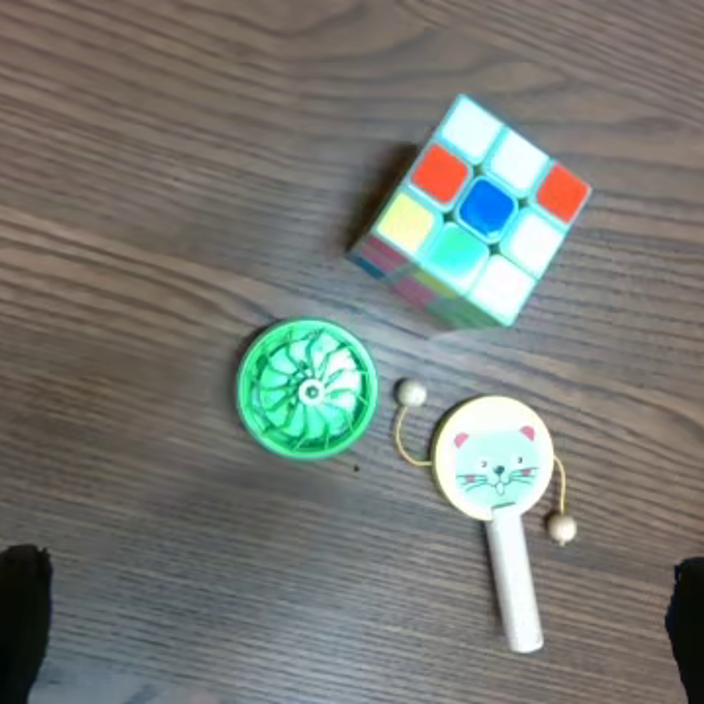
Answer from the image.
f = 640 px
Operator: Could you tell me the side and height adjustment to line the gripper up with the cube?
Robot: Right 3.1 cm, then up 1.4 cm.
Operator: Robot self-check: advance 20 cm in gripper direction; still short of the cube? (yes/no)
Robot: No.
